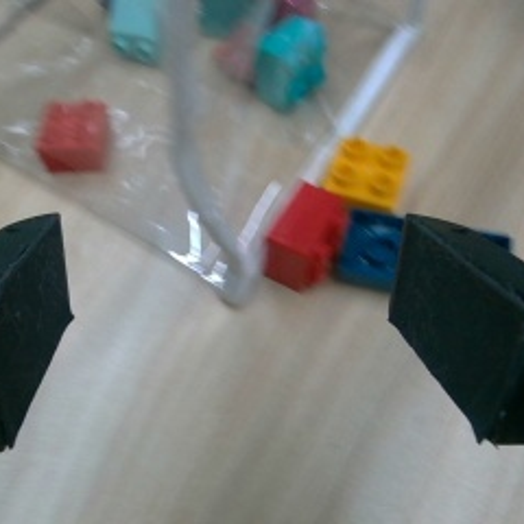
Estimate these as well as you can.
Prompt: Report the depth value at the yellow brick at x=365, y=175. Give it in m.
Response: 0.205 metres

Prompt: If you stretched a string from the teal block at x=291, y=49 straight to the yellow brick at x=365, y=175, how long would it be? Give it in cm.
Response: 7.4 centimetres

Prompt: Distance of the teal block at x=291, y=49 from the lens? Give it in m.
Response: 0.227 metres

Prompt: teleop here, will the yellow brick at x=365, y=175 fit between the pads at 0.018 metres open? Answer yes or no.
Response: No

